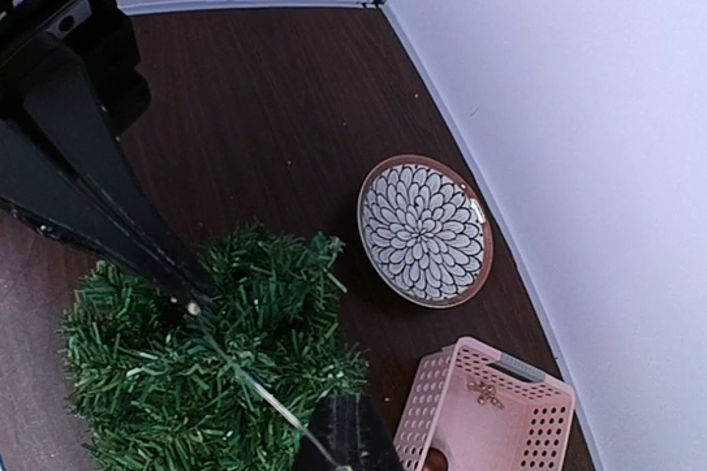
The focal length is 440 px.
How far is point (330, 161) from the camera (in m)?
0.58
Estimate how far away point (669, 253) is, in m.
0.45
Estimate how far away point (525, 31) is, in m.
0.58
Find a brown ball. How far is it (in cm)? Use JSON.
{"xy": [436, 463], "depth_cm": 40.1}
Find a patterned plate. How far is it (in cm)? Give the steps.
Pixel: (425, 228)
Endpoints: (388, 159), (460, 302)
Apparent size = √((460 - 388)² + (302 - 159)²) = 160 px
Real size ≈ 20.5 cm
Distance from the camera = focal length · real size / apparent size = 440 · 20.5 / 160 = 56.4 cm
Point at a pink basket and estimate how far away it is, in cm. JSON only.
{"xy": [514, 444], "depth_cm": 48.7}
